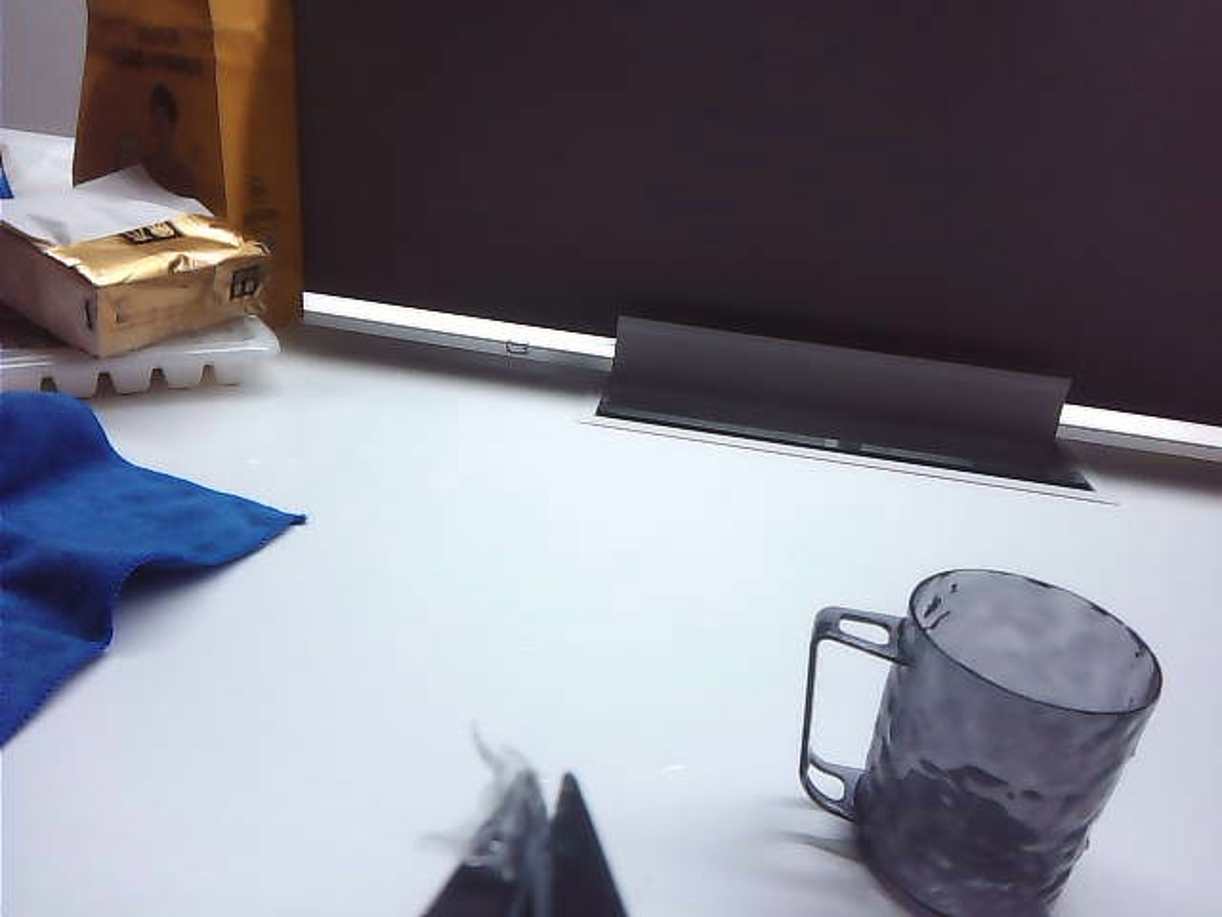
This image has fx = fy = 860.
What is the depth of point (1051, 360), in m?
0.719
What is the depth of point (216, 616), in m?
0.395
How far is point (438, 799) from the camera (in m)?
0.314
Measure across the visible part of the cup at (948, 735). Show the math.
Physical size ≈ 11.7 cm
Edge pixels: (878, 878), (1028, 577)
Size in the image = √((1028 − 878)² + (878 − 577)²) = 336 px
